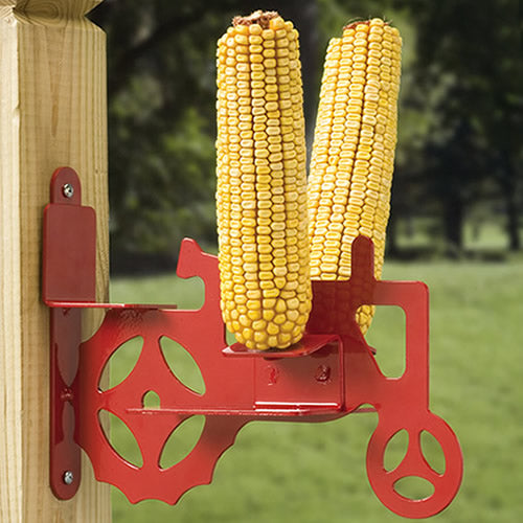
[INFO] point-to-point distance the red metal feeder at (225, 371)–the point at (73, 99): 19.6 cm
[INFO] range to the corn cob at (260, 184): 76.1 cm
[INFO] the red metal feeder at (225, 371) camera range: 84.6 cm
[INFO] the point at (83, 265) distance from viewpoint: 88.3 cm
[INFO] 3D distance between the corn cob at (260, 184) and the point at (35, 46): 19.5 cm
